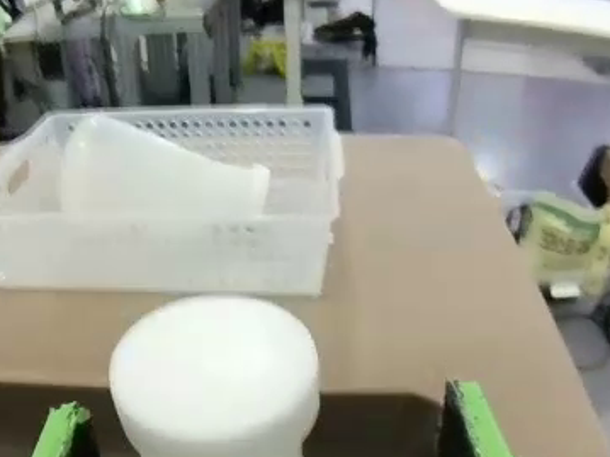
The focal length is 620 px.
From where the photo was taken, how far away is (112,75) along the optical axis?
7.070ft

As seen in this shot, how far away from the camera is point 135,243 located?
42.1 centimetres

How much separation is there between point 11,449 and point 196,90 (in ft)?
6.713

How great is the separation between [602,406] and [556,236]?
48.7 cm

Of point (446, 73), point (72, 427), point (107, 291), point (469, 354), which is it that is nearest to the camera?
point (72, 427)

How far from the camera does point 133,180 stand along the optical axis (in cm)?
47.7

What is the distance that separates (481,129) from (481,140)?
0.435 ft

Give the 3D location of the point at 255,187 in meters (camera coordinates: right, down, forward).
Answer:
(-0.040, -0.033, 0.497)

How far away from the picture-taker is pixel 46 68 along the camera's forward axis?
2.149m

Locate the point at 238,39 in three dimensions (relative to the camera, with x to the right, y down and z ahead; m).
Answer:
(-0.317, -0.937, 2.953)

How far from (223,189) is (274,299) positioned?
0.105 meters

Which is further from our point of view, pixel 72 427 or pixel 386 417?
pixel 386 417

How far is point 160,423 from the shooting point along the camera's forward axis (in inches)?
5.09

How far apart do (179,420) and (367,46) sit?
3890 millimetres

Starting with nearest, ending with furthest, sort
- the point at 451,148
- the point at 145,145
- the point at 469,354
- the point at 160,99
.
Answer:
the point at 469,354
the point at 145,145
the point at 451,148
the point at 160,99

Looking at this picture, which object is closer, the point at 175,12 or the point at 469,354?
the point at 469,354

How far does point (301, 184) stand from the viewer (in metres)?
0.600

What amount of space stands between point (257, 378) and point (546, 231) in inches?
65.27

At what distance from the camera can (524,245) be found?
168.3 centimetres

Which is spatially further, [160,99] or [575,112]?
[575,112]

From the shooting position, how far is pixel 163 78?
8.281 feet

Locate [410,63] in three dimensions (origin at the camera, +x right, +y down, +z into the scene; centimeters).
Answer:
(70.0, -108.6, 393.6)

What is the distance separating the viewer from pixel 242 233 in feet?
1.358
